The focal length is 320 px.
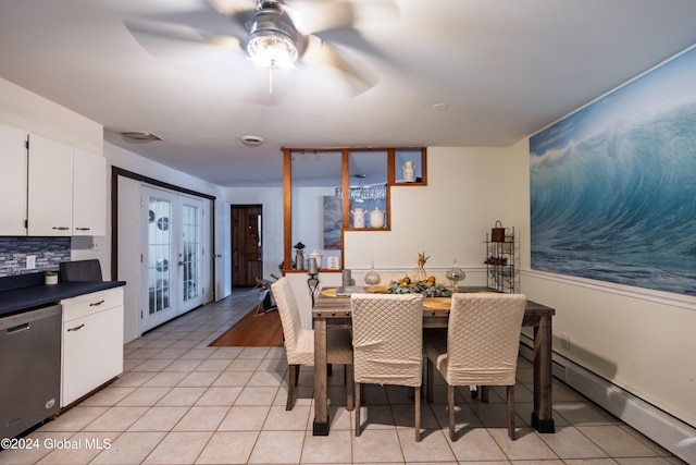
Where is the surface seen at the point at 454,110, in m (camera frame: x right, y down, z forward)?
(0.91, -1.04, 2.73)

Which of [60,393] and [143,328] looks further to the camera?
[143,328]

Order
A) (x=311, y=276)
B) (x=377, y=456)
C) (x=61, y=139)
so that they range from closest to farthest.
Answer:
(x=377, y=456), (x=61, y=139), (x=311, y=276)

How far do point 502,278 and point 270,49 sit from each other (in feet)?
11.3

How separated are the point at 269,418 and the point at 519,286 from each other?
115 inches

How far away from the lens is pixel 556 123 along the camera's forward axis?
299 centimetres

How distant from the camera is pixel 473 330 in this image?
1.99 m

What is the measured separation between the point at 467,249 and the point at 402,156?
1495mm

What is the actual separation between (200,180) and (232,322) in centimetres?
269

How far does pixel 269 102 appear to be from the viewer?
8.36ft

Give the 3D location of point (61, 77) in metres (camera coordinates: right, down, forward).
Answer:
(-1.94, -1.05, 2.16)

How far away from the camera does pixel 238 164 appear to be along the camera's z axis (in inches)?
186

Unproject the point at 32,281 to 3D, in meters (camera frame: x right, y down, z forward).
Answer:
(-2.53, 0.39, 2.56)

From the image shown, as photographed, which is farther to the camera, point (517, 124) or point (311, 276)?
point (311, 276)

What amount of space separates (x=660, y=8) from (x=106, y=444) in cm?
392

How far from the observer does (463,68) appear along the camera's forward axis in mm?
2047

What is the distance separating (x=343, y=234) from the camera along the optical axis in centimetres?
392

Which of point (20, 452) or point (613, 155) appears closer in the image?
point (20, 452)

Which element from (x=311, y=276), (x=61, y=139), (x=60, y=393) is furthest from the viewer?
(x=311, y=276)

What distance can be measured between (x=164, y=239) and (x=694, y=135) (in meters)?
5.63

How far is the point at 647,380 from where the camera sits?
83.4 inches

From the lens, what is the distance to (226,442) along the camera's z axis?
6.71ft

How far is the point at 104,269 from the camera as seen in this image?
3451mm
